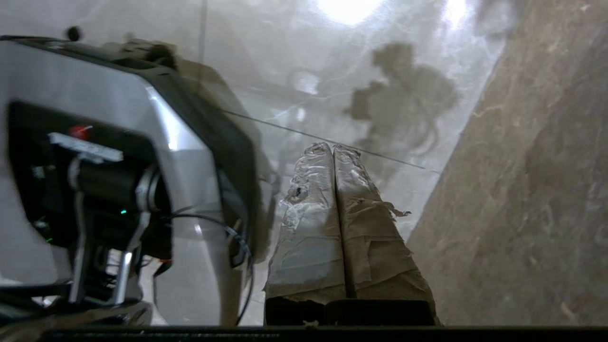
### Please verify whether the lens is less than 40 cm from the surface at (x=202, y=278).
No

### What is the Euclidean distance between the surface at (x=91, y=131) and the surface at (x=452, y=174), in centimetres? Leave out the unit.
65.1

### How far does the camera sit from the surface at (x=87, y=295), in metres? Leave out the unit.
0.658

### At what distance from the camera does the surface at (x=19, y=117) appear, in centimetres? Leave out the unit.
50.6

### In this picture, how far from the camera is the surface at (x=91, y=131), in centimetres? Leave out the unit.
49.3

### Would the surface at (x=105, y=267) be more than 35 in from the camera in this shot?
No

